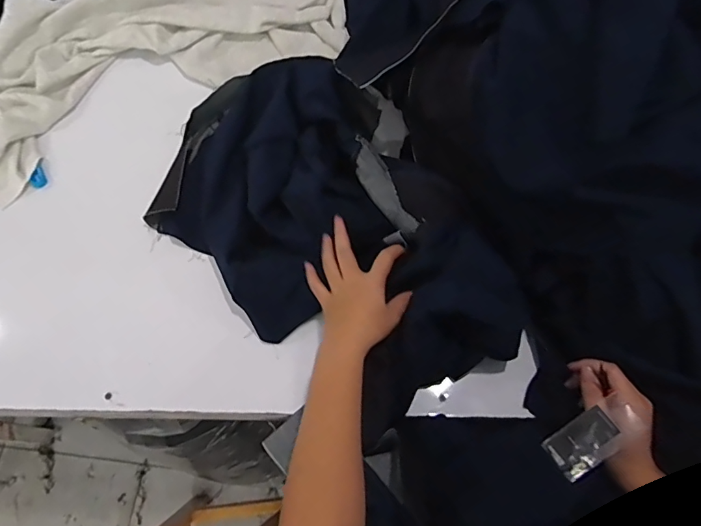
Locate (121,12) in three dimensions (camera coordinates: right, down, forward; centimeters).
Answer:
(-37.7, -41.2, 76.0)

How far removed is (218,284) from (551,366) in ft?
1.384

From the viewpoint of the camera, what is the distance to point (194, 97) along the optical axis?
0.711 meters

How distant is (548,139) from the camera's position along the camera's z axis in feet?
1.491

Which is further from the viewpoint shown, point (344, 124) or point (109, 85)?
point (109, 85)

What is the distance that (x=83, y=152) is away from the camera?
68.5 cm

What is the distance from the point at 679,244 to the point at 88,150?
2.484 feet

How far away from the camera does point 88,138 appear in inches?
27.20

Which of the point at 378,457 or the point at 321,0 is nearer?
the point at 378,457

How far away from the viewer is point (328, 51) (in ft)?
2.374

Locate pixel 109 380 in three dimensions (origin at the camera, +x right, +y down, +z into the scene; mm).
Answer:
(-292, 142, 559)

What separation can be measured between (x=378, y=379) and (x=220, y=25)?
1.988 ft

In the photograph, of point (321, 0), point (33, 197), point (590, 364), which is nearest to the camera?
point (590, 364)

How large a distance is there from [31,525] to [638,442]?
132.7 centimetres

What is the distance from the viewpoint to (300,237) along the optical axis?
57.4 cm

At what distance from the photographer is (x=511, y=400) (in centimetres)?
53.4

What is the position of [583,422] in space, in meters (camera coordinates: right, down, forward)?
(0.238, 0.163, 0.471)

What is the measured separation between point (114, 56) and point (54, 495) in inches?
41.13

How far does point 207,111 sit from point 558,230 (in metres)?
0.521

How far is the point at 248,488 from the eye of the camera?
1.112 metres

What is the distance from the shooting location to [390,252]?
0.541 meters

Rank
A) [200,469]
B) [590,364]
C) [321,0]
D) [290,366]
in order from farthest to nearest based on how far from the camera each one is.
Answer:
[200,469], [321,0], [290,366], [590,364]
